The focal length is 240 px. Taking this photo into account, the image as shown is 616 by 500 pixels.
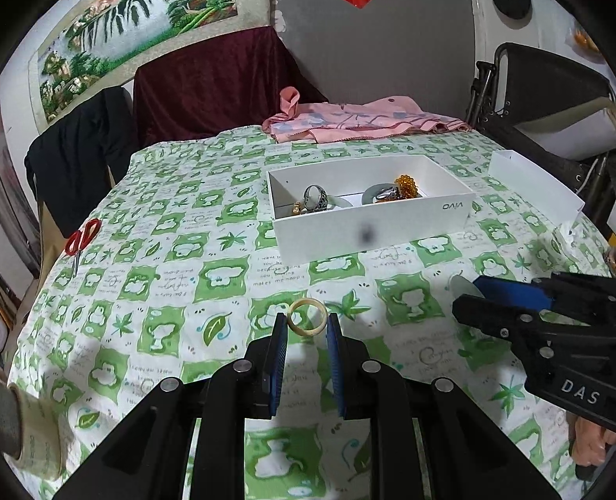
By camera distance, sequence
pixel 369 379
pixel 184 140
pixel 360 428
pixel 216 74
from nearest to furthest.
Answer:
1. pixel 369 379
2. pixel 360 428
3. pixel 216 74
4. pixel 184 140

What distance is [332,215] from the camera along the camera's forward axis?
170mm

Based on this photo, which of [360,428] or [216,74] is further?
[216,74]

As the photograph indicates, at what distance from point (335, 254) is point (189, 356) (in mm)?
136

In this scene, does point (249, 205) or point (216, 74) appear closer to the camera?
point (249, 205)

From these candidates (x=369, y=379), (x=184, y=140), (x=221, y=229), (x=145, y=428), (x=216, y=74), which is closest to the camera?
(x=145, y=428)

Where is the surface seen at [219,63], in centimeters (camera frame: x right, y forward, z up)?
(-22.1, 44.0, 47.6)

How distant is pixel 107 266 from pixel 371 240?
293 millimetres

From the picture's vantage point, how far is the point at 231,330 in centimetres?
15.2

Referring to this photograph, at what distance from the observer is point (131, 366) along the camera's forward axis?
0.13 m

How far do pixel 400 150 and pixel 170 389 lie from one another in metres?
0.43

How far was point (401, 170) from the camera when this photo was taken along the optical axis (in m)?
0.26

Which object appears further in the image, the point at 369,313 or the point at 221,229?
the point at 221,229

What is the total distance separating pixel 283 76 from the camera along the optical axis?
49.5 cm

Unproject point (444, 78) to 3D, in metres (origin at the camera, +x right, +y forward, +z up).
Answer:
(0.517, 0.633, 0.665)

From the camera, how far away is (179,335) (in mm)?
148

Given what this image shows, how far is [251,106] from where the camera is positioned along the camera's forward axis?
0.52m

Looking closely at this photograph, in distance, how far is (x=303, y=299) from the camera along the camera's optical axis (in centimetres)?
14.1

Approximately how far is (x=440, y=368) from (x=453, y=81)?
3.357 feet

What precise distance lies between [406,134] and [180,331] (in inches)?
20.32

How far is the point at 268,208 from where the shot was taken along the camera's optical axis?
0.26 m

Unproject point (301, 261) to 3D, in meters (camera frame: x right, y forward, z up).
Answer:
(-0.005, 0.193, -0.009)

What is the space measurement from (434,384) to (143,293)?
22.6cm
